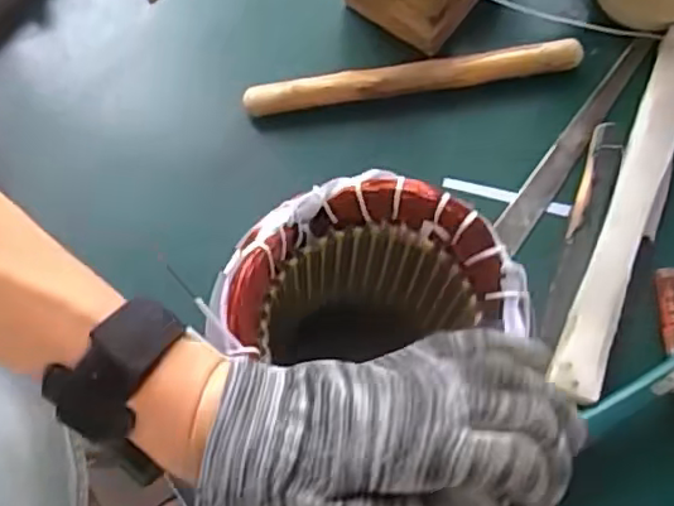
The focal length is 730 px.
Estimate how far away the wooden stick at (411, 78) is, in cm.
54.1
